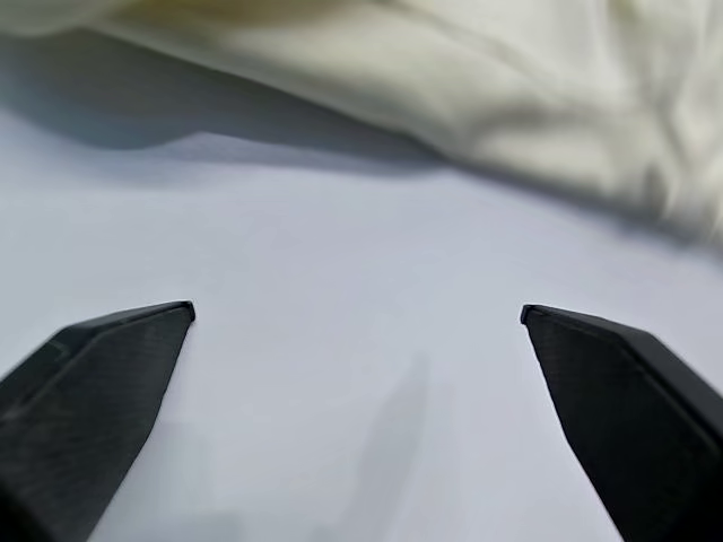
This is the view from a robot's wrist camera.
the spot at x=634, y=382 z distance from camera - 6 centimeters
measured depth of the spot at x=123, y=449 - 7 centimeters
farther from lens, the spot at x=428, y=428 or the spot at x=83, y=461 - the spot at x=428, y=428
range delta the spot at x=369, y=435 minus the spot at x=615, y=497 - 8 centimeters
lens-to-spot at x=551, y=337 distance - 9 centimeters
